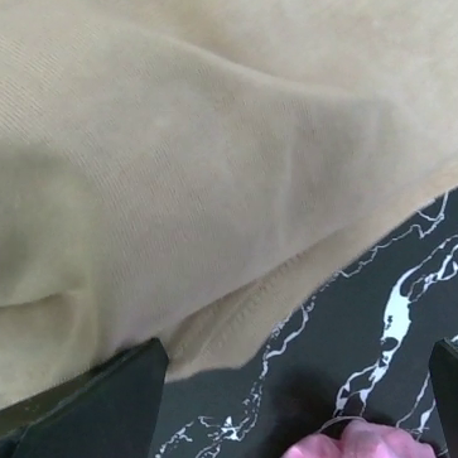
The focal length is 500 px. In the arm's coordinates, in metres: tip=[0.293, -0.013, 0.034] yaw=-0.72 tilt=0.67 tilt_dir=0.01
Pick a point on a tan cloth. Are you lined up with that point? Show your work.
Tan cloth: pixel (133, 160)
Where the gripper would land, going straight down: (271, 333)
Error right in the image ≈ -0.040 m
Error up in the image ≈ 0.062 m
Image right, in the arm's axes = (cos(yaw), sin(yaw)) = (cos(-0.72), sin(-0.72)) = (0.752, -0.659)
Image up, in the arm's axes = (-sin(yaw), cos(yaw)) = (0.659, 0.752)
Move = error right · image right + error up · image up = -0.040 · (0.752, -0.659) + 0.062 · (0.659, 0.752) = (0.011, 0.073) m
Target = tip + move = (0.293, -0.013) + (0.011, 0.073) = (0.304, 0.060) m
Distance to move = √(0.011² + 0.073²) = 0.074 m
Lined up (within 0.02 m)? 0.074 ≥ 0.02, so no
